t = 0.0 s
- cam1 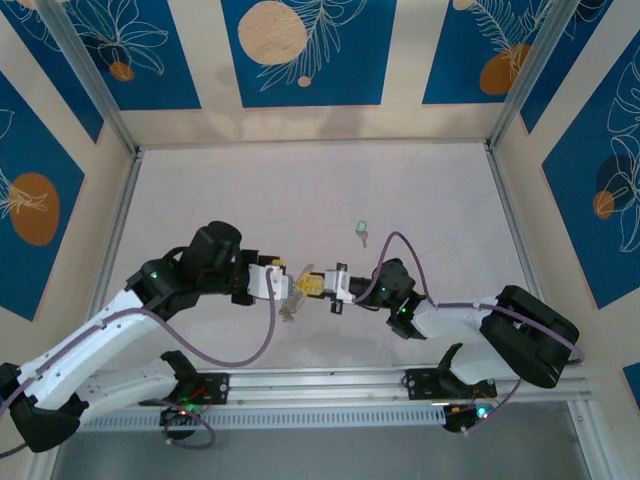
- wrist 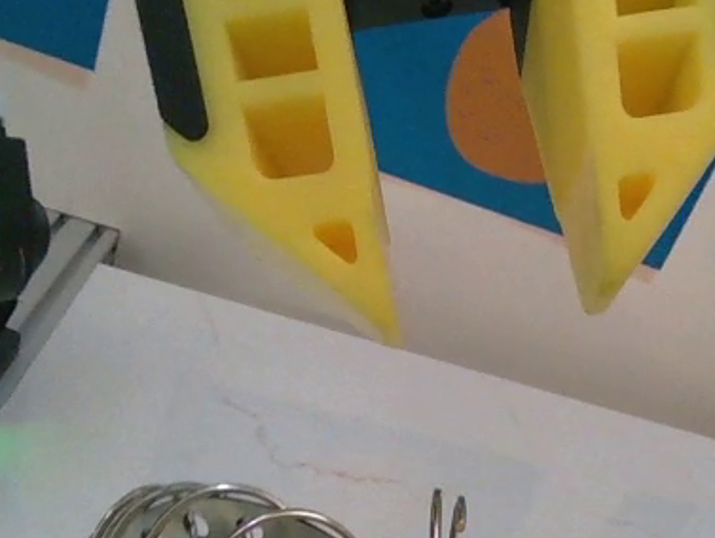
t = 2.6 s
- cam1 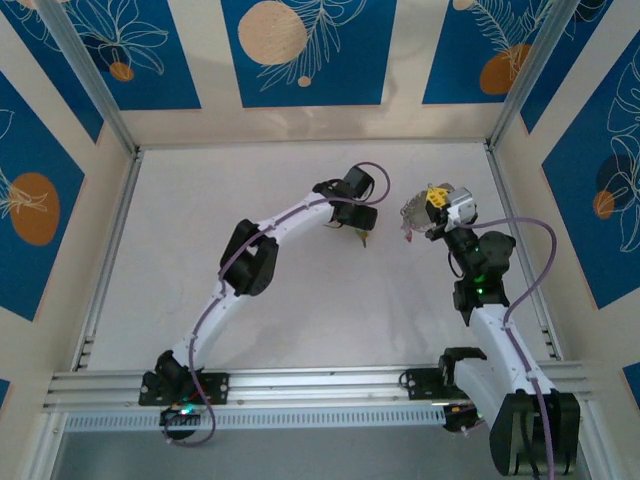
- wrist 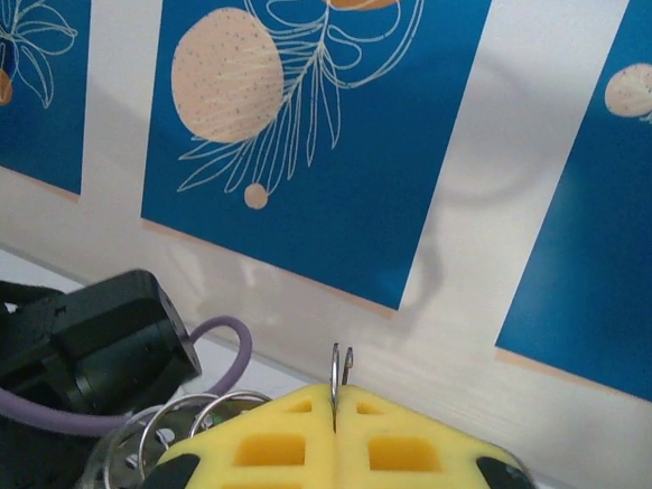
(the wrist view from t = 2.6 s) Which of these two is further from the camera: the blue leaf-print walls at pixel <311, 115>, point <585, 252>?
the blue leaf-print walls at pixel <311, 115>
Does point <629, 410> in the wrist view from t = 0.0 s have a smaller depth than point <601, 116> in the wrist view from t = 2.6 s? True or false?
false
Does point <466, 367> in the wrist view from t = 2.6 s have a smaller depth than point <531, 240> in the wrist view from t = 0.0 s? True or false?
true
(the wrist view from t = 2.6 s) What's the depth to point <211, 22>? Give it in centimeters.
57.3 centimetres
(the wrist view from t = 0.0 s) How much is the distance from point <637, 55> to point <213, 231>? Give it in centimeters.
59.8 centimetres
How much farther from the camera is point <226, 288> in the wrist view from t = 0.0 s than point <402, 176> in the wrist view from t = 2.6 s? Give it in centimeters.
16.7 centimetres
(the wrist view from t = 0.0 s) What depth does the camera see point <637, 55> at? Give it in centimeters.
9.7 centimetres
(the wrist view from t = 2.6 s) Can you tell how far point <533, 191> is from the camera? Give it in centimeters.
48.2 centimetres
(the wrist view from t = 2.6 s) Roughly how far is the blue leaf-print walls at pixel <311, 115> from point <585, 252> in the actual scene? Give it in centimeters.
35.4 centimetres
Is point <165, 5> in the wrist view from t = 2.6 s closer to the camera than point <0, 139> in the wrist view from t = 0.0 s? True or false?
false
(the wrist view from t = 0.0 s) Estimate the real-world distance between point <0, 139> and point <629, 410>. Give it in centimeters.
65.7 centimetres
